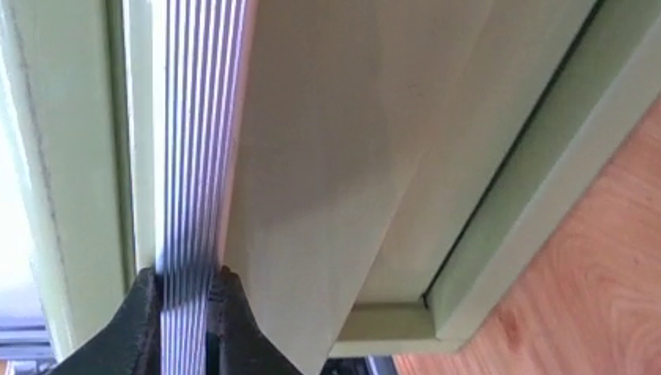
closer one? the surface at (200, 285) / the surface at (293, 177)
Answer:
The surface at (200, 285)
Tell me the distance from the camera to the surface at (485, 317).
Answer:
29.3 centimetres
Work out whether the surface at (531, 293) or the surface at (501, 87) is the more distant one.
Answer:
The surface at (531, 293)
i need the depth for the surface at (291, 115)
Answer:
15.3 centimetres
